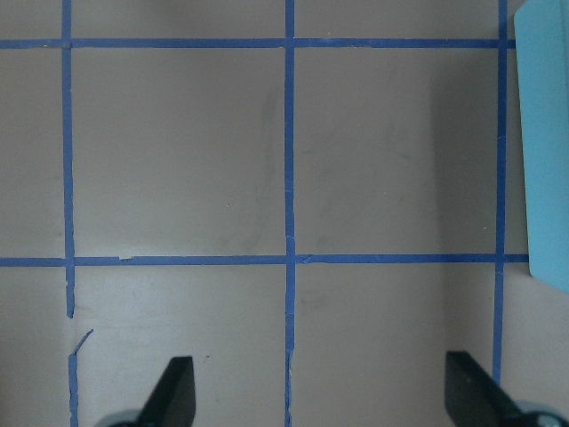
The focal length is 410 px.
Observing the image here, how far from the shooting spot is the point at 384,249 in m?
0.467

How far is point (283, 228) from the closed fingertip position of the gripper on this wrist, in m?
0.307

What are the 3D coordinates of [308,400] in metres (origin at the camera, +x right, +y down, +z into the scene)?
(0.026, 0.216, 0.476)

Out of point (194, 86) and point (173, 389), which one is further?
point (194, 86)

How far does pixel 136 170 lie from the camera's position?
45.7 cm

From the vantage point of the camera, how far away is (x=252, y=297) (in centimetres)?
46.8

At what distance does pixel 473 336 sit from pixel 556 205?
172mm

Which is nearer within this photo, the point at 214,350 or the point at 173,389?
the point at 173,389

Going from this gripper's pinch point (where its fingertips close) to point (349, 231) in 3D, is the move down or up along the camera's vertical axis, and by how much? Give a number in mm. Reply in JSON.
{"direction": "up", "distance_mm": 37}

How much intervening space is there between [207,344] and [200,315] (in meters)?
0.035

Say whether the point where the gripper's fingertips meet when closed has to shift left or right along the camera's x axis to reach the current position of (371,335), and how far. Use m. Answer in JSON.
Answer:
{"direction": "right", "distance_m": 0.085}

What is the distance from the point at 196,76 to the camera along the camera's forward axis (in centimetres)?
45.2

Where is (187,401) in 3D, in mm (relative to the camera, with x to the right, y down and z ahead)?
(-33, 62, 136)

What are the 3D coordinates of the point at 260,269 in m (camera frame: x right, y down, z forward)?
(-0.029, 0.063, 0.466)

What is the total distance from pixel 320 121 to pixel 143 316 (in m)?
0.295

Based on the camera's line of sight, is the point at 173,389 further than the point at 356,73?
No

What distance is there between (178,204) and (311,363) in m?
0.236

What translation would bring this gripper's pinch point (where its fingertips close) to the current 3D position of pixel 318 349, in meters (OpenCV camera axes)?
(0.025, 0.097, 0.313)

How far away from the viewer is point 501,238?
46.9cm

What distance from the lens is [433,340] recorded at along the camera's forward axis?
1.557 feet

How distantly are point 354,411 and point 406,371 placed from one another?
7.6 centimetres

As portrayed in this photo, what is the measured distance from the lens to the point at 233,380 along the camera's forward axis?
473 mm

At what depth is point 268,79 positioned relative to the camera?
45.4 centimetres

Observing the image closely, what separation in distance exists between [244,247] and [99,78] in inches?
9.57

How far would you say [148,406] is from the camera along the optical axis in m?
0.113
